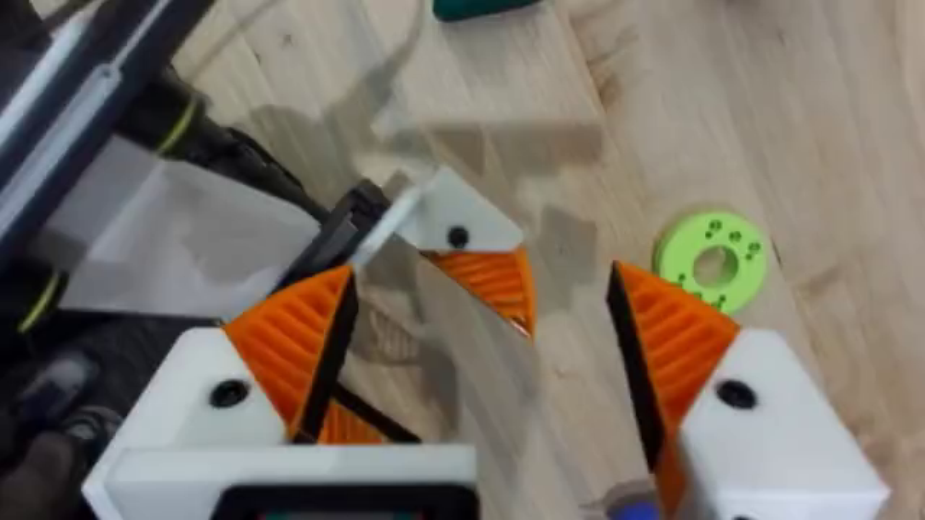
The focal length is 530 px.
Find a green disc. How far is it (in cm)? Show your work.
Pixel: (714, 233)
Endpoints: (670, 229), (762, 282)
Apparent size = √((762 - 670)² + (282 - 229)²) = 106 px
True size ≈ 8.8 cm
Distance from the camera = focal length × true size / apparent size = 530 × 8.8 / 106 = 44.0 cm
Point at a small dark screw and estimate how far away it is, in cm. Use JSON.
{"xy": [737, 390], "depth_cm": 11.6}
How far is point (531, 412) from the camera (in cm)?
47.2
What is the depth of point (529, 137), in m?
0.420
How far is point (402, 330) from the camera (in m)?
0.453
